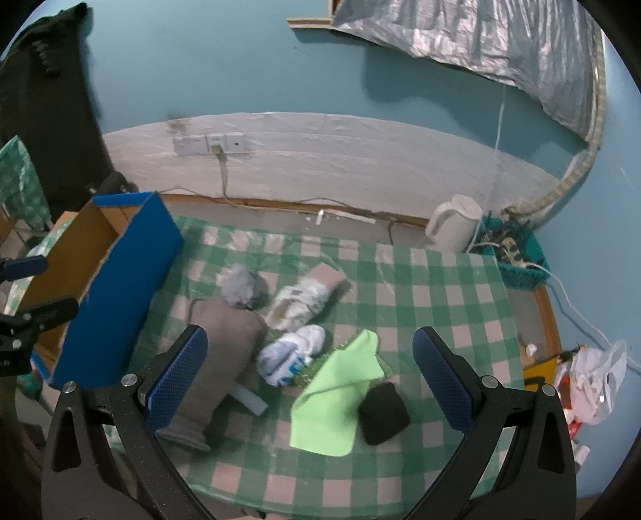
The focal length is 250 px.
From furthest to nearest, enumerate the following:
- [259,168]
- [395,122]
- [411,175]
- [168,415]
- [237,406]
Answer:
[259,168] → [411,175] → [395,122] → [237,406] → [168,415]

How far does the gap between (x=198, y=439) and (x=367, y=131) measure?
84.5 centimetres

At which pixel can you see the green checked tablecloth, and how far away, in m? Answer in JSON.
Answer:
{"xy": [421, 312], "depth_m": 0.336}

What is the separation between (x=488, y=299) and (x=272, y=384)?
353 mm

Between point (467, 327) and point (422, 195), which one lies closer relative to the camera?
point (467, 327)

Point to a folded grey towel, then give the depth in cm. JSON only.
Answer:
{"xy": [224, 343], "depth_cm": 26.5}

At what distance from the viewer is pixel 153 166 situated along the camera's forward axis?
3.039ft

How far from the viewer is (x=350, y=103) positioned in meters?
0.641

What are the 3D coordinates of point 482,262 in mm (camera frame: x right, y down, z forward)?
(308, 6, 366)

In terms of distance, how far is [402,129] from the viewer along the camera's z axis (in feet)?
2.203

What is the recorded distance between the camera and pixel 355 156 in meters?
0.784

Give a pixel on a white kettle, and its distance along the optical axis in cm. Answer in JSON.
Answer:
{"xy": [454, 228], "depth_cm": 69.7}

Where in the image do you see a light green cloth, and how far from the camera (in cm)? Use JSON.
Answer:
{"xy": [341, 395], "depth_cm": 25.4}

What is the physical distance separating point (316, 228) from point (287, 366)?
736 mm

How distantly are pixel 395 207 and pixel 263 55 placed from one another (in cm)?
73.0

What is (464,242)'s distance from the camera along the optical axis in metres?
0.724

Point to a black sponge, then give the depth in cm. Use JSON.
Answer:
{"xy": [382, 412], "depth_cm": 21.8}

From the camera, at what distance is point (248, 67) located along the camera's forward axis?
1.907 feet

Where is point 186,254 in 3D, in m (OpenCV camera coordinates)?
(-0.202, -0.007, 0.368)

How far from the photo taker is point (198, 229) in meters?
0.397

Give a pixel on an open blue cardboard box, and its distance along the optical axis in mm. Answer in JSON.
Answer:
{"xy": [119, 288], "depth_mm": 250}

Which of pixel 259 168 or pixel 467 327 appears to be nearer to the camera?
pixel 467 327

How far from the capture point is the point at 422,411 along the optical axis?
245mm
